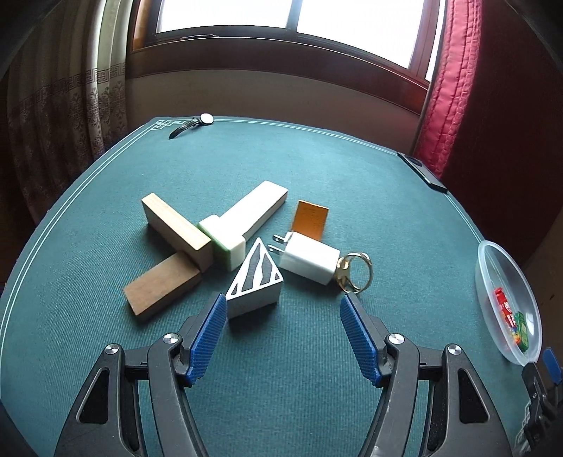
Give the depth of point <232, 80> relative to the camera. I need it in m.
Maybe 0.519 m.
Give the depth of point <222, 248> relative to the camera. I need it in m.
Maybe 0.152 m.
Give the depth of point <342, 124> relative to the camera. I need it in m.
Maybe 0.617 m.
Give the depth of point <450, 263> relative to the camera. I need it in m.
Maybe 0.229 m.
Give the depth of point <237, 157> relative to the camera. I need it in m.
Maybe 0.306 m.
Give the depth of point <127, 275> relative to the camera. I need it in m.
Maybe 0.148 m.
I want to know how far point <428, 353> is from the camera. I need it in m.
Looks like 0.061 m.
